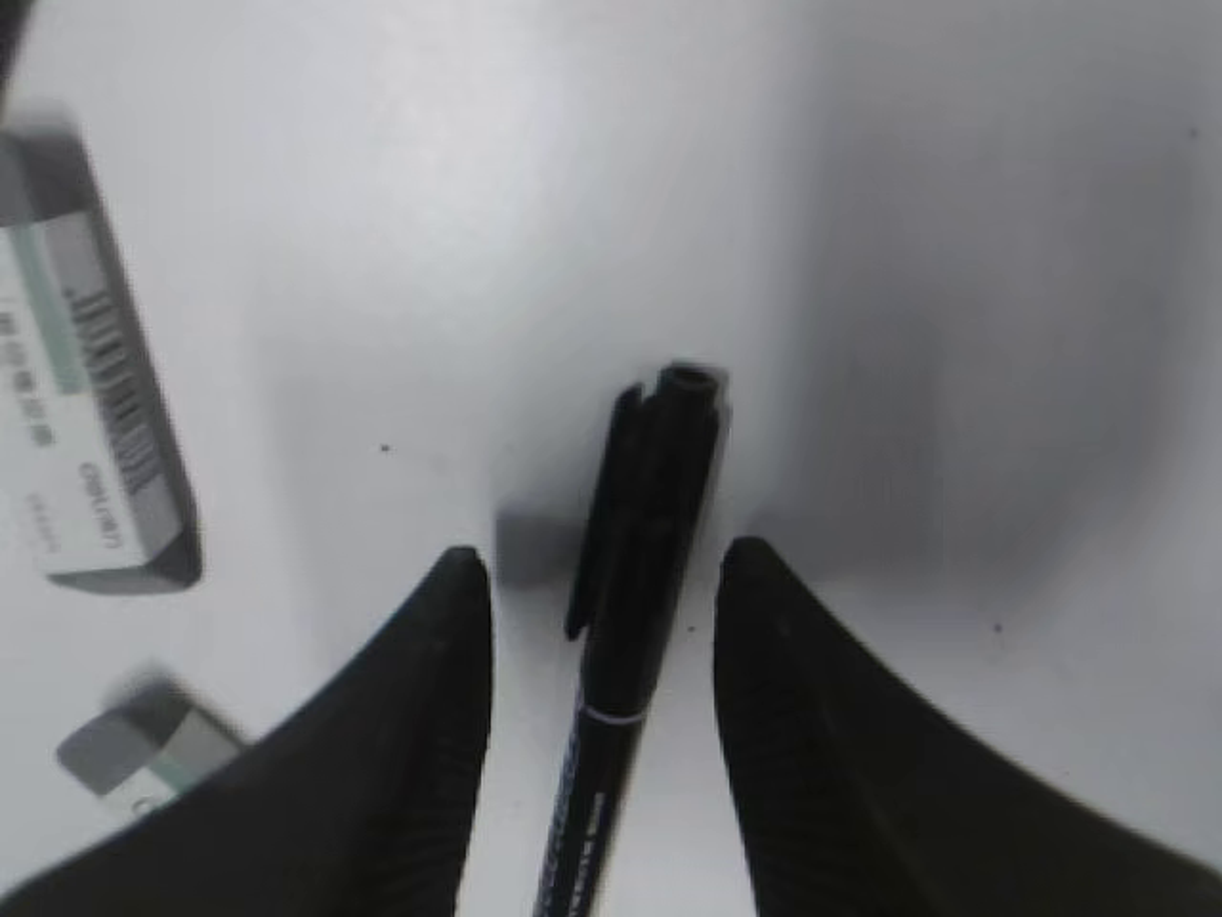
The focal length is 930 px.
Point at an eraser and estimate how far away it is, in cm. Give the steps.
Location: (86, 363)
Endpoints: (6, 127), (131, 594)
Size in pixels = √((131 − 6)² + (594 − 127)²) = 483 px
Physical size ≈ 5.6 cm
Depth = focal length × physical size / size in pixels = 930 × 5.6 / 483 = 10.8 cm
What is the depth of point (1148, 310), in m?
0.11
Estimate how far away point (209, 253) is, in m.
0.11
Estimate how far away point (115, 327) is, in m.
0.11
